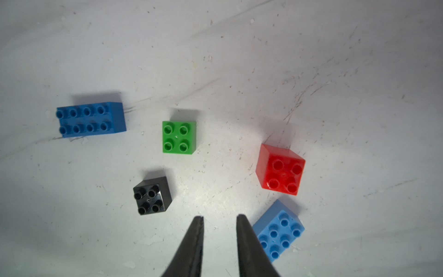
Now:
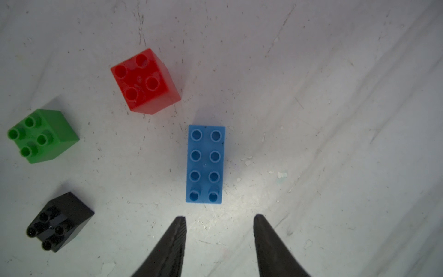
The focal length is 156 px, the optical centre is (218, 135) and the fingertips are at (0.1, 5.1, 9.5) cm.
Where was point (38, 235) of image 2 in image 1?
[139, 200]
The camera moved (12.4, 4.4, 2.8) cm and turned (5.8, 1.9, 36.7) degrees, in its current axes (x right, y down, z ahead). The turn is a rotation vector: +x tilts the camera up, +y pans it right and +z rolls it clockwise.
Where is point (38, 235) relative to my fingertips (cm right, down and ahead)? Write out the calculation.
Match in image 1: (139, 200)
Lens distortion: small
With the camera's turn undone = (139, 200) rotated by (-5.8, -1.9, -36.7) degrees = (192, 259)
Shift in x = 192 - 38 = 154 px
Pixels from centre = 192 - 218 = -26 px
Depth = (focal length * move right - pixels from centre * move ahead) / shift = (156 * 12.4 - (-26) * 2.8) / 154 = (1934.4 - (-72.8)) / 154 = 2007.2 / 154 = 13.0 cm
Right of the camera ≈ -15.1 cm
Down from the camera ≈ 7.8 cm
From the fingertips = (right, down, depth) - fingertips = (-15.1, 7.8, 13.0) - (0.1, 5.1, 9.5) = (-15.2, 2.7, 3.5) cm
Between the fingers? no
